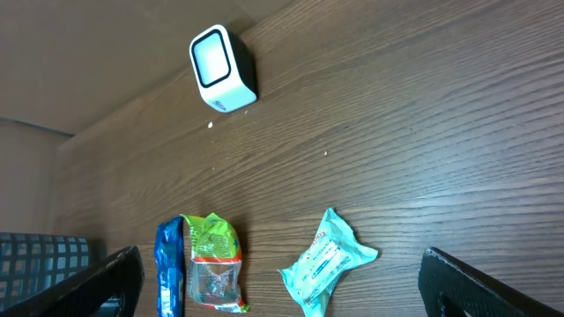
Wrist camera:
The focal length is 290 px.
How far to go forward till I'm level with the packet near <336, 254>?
It's 189 millimeters.
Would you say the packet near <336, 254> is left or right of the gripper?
From what I can see, right.
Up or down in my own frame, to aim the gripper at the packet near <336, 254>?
It's down in the gripper's frame.
